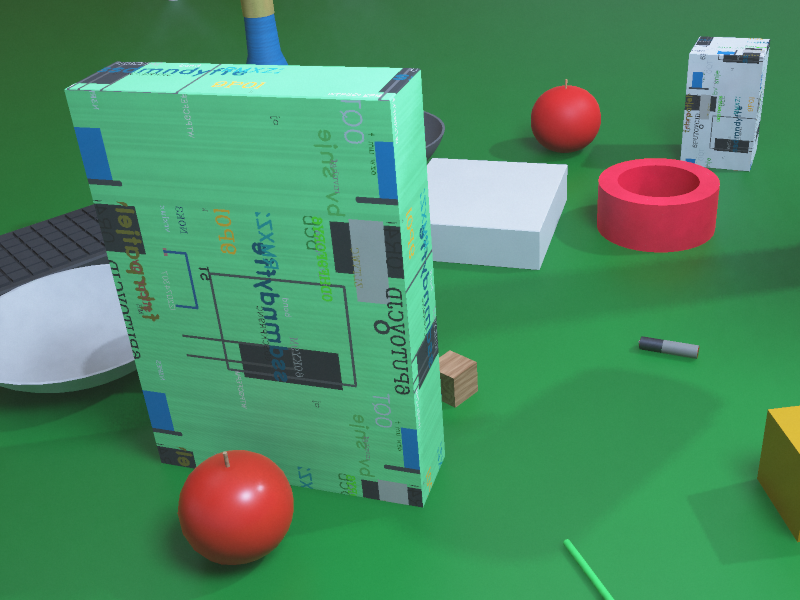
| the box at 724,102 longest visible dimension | 137 mm |
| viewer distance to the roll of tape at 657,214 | 853 mm |
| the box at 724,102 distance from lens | 988 mm |
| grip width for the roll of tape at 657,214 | 108 mm |
